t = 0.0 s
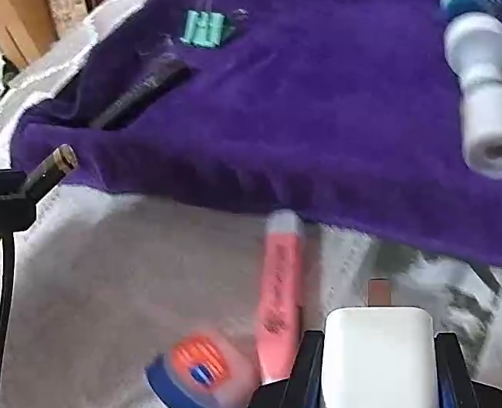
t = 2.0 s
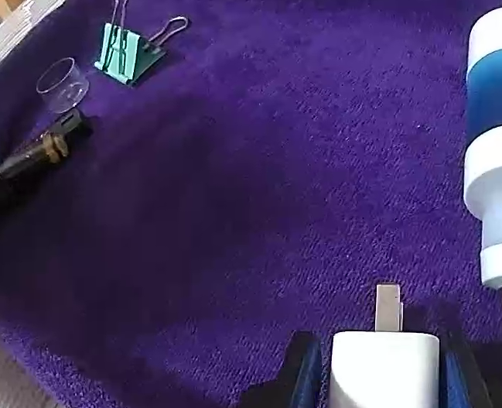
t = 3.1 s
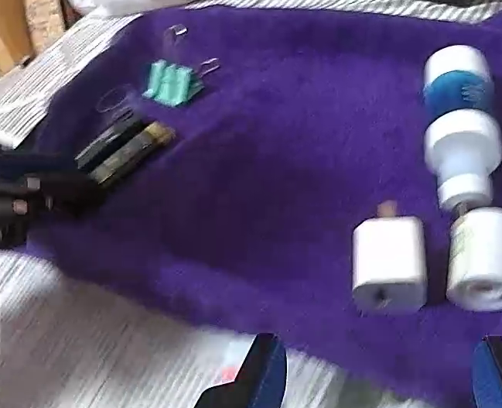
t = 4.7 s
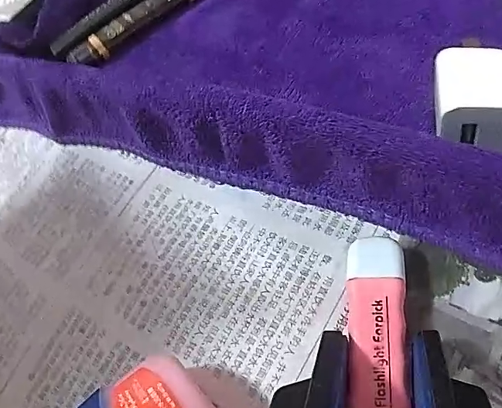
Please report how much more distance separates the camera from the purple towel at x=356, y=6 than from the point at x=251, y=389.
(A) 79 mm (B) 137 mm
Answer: (A) 79 mm
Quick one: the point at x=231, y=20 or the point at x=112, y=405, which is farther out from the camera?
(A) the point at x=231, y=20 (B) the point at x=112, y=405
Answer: (A) the point at x=231, y=20
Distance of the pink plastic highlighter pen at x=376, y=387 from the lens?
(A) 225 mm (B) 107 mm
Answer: (B) 107 mm
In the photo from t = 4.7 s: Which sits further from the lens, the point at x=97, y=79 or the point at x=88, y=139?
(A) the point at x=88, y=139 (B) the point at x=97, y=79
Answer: (A) the point at x=88, y=139
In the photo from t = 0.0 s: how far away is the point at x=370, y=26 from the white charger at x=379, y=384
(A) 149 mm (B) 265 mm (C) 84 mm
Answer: (B) 265 mm
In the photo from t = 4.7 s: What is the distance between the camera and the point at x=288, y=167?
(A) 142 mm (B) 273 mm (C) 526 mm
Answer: (A) 142 mm
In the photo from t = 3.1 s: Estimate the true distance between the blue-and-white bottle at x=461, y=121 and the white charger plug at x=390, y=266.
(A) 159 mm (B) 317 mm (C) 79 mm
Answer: (C) 79 mm
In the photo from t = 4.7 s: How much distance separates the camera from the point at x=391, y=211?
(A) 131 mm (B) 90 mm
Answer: (A) 131 mm
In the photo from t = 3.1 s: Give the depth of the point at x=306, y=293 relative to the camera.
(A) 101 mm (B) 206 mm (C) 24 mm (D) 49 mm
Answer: (B) 206 mm
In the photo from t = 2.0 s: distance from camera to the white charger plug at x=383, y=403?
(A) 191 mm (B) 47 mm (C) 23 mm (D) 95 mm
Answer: (D) 95 mm
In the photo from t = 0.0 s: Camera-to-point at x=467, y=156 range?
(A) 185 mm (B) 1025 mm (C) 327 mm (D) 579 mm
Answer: (A) 185 mm
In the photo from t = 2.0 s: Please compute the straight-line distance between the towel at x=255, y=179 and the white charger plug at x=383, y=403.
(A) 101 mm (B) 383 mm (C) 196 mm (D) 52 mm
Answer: (A) 101 mm
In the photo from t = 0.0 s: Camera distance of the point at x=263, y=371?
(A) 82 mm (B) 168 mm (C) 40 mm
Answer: (B) 168 mm
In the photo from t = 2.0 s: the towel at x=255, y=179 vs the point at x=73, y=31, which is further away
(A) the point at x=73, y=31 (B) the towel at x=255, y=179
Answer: (A) the point at x=73, y=31
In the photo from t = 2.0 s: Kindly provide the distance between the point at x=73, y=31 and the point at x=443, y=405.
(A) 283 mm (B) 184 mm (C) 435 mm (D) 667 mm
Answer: (A) 283 mm
